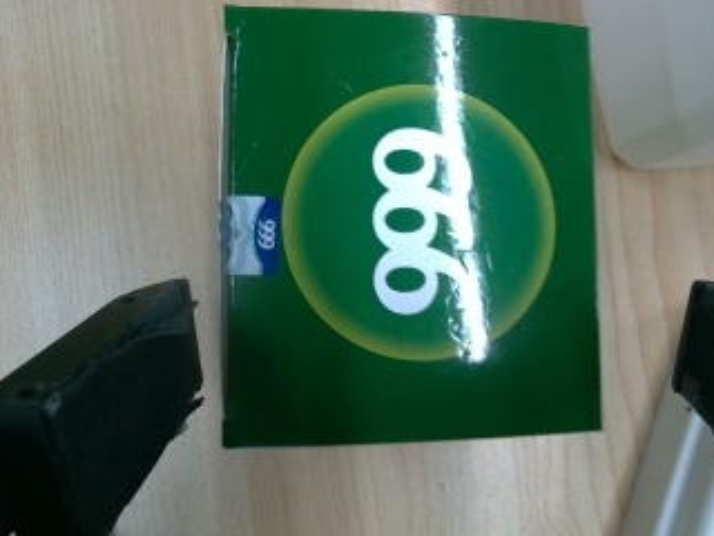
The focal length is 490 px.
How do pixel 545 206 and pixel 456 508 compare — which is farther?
pixel 456 508

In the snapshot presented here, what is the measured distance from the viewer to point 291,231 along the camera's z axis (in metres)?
0.093

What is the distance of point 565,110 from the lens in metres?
0.096

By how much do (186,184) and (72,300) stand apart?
0.173 feet

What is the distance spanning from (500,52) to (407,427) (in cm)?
7.7

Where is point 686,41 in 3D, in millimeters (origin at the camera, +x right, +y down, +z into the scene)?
(98, -67, 136)

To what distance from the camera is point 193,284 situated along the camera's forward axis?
16.7 centimetres

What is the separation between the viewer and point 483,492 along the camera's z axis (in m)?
0.166

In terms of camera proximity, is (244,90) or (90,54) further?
(90,54)

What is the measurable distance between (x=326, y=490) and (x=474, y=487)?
5.1 centimetres

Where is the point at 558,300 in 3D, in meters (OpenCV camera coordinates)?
(0.040, 0.006, 0.093)

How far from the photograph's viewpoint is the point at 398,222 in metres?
0.093

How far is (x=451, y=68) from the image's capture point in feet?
0.312

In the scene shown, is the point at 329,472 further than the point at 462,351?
Yes

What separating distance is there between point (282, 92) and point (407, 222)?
3.5cm

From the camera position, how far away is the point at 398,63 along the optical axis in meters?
0.095

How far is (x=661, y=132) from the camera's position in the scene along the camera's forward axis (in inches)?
5.91

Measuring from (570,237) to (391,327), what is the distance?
0.040m

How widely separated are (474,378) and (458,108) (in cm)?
5.3

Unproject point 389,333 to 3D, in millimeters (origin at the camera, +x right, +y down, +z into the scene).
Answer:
(6, 13, 93)

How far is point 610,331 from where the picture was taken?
170mm
